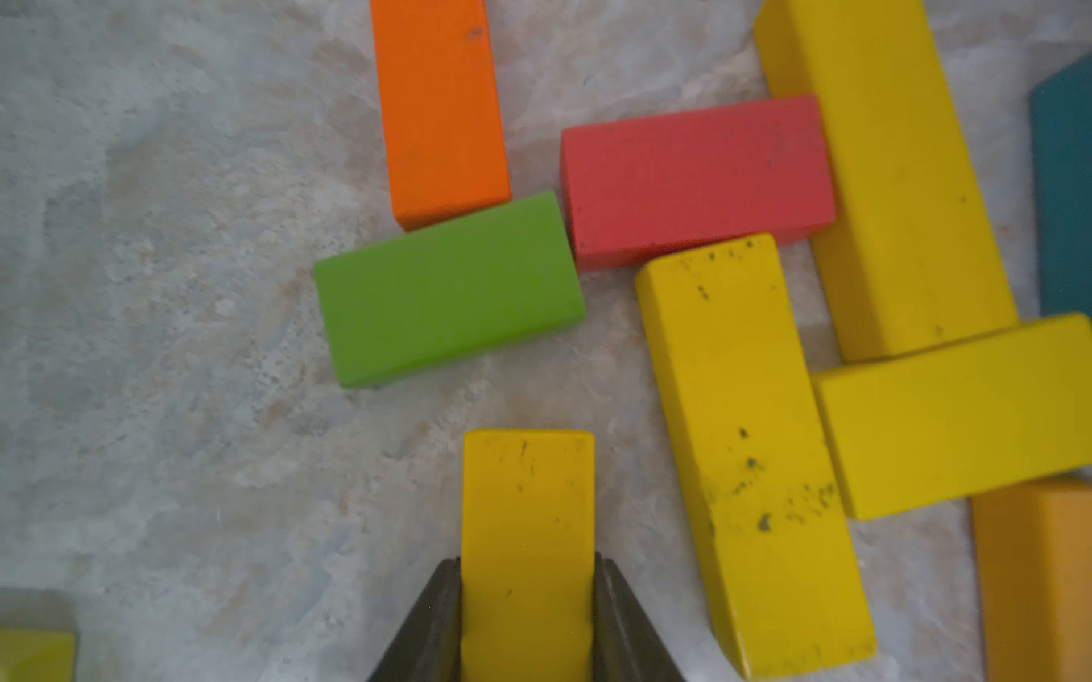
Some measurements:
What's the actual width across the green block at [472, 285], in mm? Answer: About 28 mm
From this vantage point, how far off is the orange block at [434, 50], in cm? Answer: About 9.0 cm
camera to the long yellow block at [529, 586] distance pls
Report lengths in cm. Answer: About 7.6 cm
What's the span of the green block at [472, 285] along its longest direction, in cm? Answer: About 5.6 cm
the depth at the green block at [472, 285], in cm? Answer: About 8.4 cm
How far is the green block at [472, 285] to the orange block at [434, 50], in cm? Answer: About 5.5 cm
